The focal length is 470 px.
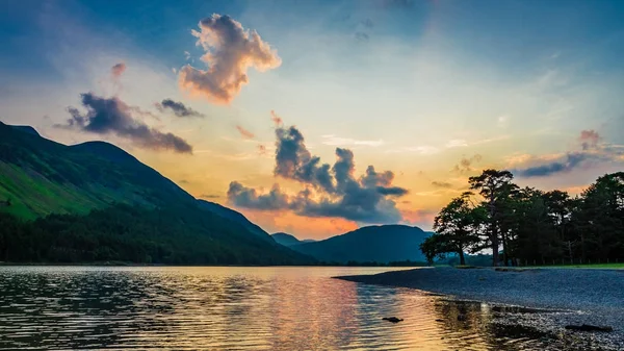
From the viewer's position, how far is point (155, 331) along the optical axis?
34781 millimetres

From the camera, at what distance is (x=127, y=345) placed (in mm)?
29219

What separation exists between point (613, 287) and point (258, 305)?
42.3 m

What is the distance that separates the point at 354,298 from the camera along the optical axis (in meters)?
65.6

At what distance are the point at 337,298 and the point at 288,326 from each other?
29.5 m

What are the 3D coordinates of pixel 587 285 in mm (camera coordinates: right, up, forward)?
(35401, -14187, 60906)

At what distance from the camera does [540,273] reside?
7538cm

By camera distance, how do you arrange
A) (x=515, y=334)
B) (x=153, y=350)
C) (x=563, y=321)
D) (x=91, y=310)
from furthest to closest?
1. (x=91, y=310)
2. (x=563, y=321)
3. (x=515, y=334)
4. (x=153, y=350)

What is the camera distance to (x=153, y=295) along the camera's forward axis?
232 ft

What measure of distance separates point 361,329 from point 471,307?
67.9 feet

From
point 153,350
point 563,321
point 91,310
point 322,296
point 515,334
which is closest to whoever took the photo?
point 153,350

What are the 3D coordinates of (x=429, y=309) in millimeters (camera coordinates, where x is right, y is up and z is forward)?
(12284, -14085, 49688)

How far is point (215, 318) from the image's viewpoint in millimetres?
43156

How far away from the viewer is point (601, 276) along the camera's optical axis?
63.1 meters

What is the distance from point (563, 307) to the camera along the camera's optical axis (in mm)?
50031

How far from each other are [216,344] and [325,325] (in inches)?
437

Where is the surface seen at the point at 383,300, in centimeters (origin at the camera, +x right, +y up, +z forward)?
(930, -1628, 6175)

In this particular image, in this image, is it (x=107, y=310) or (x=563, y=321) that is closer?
(x=563, y=321)

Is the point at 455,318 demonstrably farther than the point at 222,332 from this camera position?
Yes

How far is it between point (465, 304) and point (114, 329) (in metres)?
38.4

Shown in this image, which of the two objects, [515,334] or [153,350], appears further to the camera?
[515,334]

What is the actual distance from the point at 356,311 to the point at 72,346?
90.2ft

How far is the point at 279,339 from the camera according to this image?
31.8 metres
